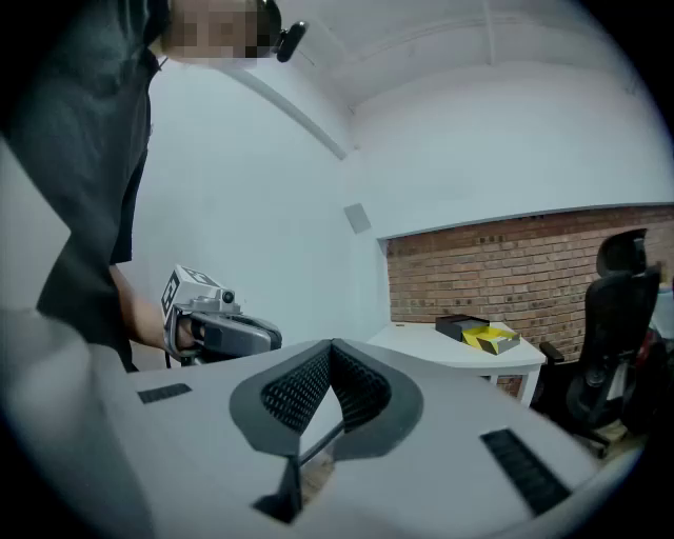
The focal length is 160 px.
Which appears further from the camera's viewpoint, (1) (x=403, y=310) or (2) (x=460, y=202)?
(1) (x=403, y=310)

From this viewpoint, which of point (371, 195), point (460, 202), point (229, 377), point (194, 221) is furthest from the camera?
point (371, 195)

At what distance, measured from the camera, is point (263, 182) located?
1.507 ft

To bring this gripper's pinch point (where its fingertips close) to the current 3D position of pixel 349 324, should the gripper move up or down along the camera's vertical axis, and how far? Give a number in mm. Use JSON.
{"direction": "down", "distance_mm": 217}

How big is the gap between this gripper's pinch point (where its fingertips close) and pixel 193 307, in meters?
0.15

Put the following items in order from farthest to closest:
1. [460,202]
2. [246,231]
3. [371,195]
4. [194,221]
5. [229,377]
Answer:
1. [371,195]
2. [460,202]
3. [246,231]
4. [194,221]
5. [229,377]

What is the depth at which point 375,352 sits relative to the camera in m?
0.09

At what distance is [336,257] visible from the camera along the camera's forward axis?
0.71 metres

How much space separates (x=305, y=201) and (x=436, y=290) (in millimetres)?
878

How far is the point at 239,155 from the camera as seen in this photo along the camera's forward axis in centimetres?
39.1

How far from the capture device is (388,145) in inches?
33.60

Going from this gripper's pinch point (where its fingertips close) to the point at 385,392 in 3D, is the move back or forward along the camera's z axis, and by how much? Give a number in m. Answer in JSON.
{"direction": "back", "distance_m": 0.047}

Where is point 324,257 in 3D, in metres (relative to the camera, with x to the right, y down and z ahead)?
(-0.047, -0.043, 0.655)

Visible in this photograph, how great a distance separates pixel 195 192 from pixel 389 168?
3.205 feet

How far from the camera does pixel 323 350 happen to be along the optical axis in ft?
0.31

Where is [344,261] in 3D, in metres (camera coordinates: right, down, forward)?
(0.042, -0.030, 0.761)

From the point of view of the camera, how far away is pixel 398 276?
98.8 cm

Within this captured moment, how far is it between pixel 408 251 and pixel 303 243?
27.33 inches

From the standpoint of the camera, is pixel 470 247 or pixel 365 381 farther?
pixel 470 247

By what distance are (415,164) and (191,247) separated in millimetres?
1098

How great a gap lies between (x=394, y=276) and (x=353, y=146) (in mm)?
949

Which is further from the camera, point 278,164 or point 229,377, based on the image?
point 278,164

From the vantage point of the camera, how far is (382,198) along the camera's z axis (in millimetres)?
890

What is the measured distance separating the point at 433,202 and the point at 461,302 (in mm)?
608

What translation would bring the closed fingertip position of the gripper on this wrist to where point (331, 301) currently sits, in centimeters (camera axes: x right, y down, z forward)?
(-1.4, 8.7, 54.3)

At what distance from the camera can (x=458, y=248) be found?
0.81m

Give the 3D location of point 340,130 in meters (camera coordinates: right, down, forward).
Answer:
(0.033, -1.007, 0.947)
